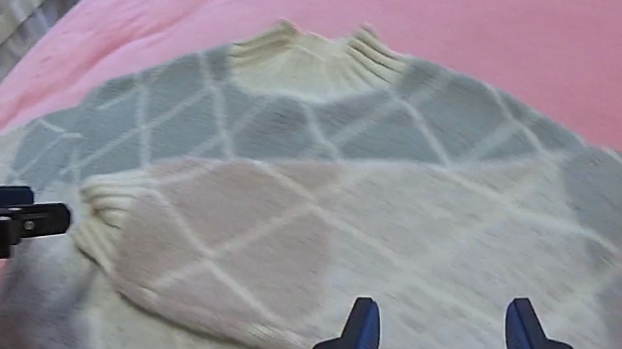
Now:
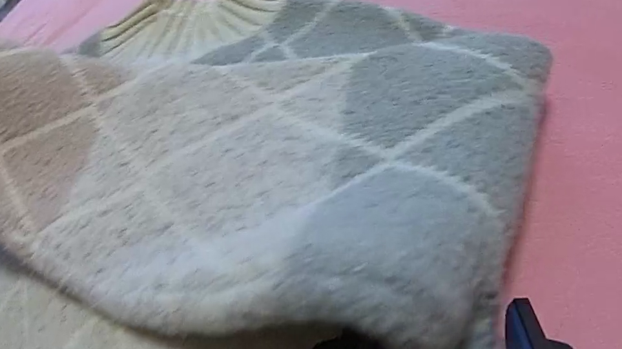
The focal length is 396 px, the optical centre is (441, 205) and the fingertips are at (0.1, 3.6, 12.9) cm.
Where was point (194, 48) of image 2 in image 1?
[331, 89]
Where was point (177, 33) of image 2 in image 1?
[312, 70]
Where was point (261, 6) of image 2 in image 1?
[387, 63]
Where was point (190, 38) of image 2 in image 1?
[326, 79]
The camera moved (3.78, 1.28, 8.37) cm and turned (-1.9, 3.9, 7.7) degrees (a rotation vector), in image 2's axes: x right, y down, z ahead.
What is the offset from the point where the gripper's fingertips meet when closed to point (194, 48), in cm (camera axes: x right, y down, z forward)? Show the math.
Match in image 1: (331, 89)
Lens distortion: too large to triangulate
Depth by eye ~ 20.0 cm
Right of the camera ~ -15.7 cm
Down from the camera ~ -10.0 cm
From the fingertips = (right, down, depth) - fingertips = (-15.7, -10.0, 20.0) - (0.1, 3.6, 12.9) = (-15.8, -13.6, 7.1) cm
Between the fingers? no
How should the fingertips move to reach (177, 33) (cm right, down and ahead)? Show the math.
Match in image 1: (312, 70)
Lens distortion: too large to triangulate
Depth by eye ~ 20.7 cm
Right of the camera ~ -18.1 cm
Down from the camera ~ -11.8 cm
From the fingertips = (right, down, depth) - fingertips = (-18.1, -11.8, 20.7) - (0.1, 3.6, 12.9) = (-18.2, -15.4, 7.8) cm
Between the fingers? no
